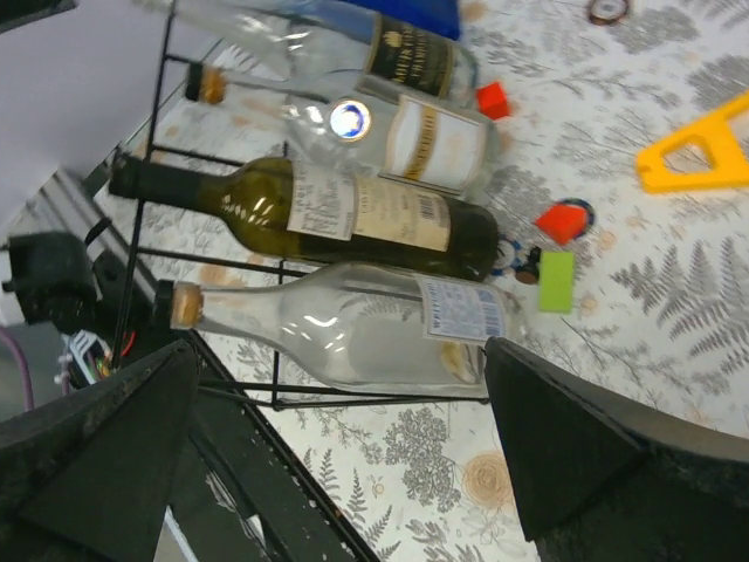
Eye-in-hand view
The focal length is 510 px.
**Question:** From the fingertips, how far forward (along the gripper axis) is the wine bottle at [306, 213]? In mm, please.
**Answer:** Roughly 178 millimeters

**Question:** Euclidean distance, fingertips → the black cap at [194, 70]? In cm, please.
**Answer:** Roughly 29.0 centimeters

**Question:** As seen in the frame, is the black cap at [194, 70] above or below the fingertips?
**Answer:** Above

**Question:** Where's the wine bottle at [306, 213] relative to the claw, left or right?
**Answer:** Left

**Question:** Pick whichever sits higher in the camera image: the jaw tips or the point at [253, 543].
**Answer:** The jaw tips

